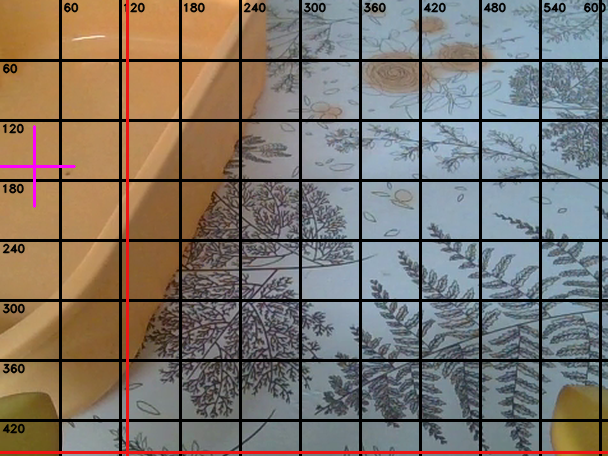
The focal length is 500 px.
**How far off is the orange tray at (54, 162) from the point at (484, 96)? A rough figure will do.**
22 cm

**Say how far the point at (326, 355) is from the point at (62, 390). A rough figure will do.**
8 cm

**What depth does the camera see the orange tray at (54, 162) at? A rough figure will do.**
23 cm

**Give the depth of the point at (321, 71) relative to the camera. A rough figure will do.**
28 cm

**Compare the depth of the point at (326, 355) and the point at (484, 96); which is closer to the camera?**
The point at (326, 355)

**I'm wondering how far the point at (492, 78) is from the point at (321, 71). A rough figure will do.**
9 cm

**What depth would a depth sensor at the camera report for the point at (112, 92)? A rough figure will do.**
26 cm

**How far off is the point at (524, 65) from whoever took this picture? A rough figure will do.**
28 cm

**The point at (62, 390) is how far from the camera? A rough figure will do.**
14 cm

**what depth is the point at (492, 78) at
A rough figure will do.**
27 cm

